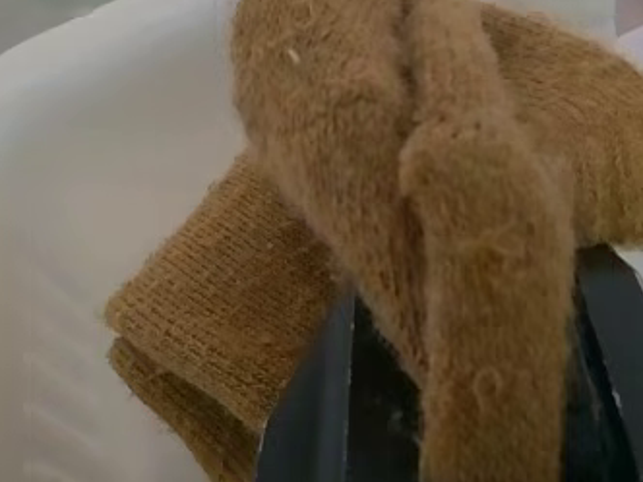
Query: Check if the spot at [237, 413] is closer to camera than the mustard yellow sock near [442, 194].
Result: No
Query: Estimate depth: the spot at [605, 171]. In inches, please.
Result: Approximately 3.0 in.
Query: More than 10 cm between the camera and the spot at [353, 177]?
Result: No
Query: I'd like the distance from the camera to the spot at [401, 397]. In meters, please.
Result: Roughly 0.062 m from the viewpoint.
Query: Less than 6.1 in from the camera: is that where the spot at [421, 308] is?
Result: Yes
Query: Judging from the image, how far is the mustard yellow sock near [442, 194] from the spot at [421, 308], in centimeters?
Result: Around 1.0 cm.
